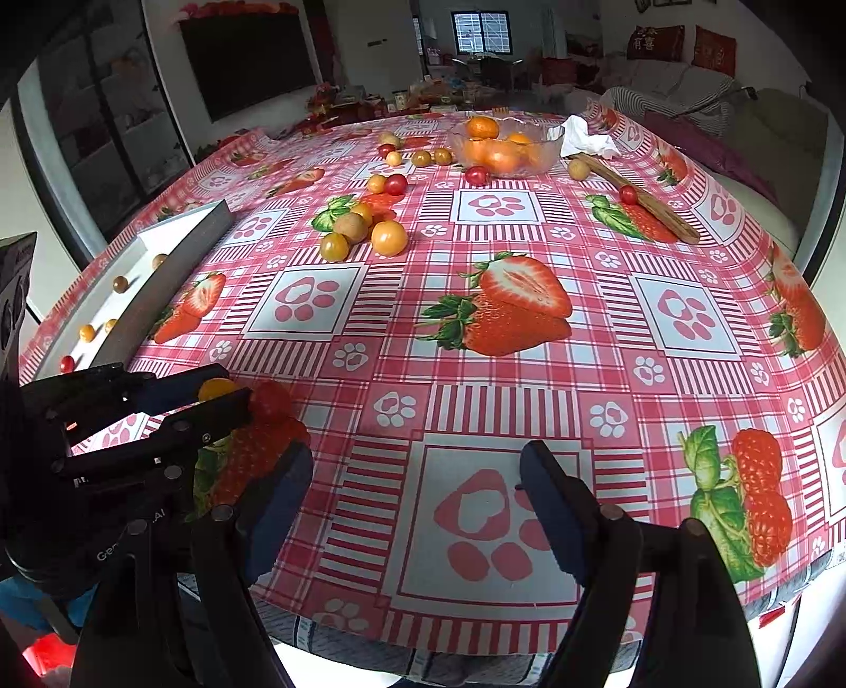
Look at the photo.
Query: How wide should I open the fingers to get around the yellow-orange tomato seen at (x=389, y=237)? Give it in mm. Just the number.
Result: 24
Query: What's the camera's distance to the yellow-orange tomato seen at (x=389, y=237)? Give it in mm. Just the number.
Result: 202
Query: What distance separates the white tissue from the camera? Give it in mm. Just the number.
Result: 310
